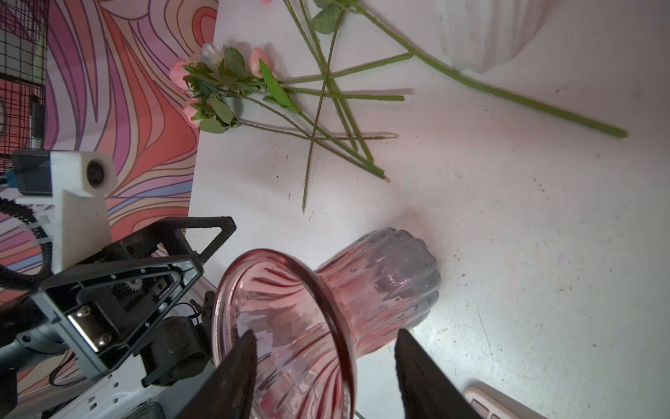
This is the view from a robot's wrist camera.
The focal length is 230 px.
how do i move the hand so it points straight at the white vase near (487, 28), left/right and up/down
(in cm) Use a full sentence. The gripper is lined up with the white vase near (487, 28) once it moves 13.5 centimeters right and 12.4 centimeters up.
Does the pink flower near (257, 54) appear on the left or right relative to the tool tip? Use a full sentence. In the photo, the pink flower near (257, 54) is found to the left of the gripper.
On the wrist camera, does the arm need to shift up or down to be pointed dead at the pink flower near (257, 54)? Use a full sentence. Aiming the end effector at the pink flower near (257, 54) requires, in the camera image, a move up.
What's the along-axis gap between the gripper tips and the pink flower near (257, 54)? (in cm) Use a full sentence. Moving straight along its axis, the tool tip reaches the level of the pink flower near (257, 54) after 41.6 centimeters.
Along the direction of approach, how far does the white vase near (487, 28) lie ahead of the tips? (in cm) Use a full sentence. Measured along the approach axis, the fingertips are short of the white vase near (487, 28) by 16.4 centimeters.
